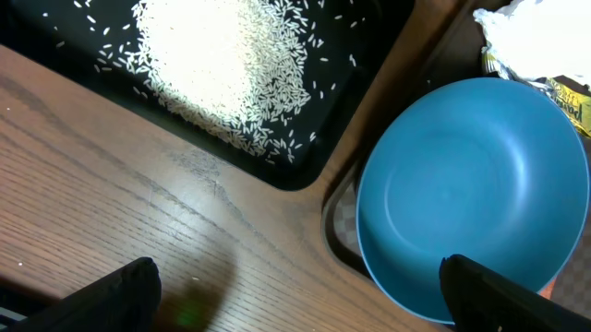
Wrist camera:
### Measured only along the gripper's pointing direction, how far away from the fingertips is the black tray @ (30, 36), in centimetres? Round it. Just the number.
17

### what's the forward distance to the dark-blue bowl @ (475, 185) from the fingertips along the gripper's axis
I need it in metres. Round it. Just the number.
0.18

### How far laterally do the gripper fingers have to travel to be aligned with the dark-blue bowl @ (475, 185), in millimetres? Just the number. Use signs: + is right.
169

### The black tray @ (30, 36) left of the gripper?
yes

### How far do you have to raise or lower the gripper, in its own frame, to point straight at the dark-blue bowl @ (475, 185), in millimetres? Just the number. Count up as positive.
-69

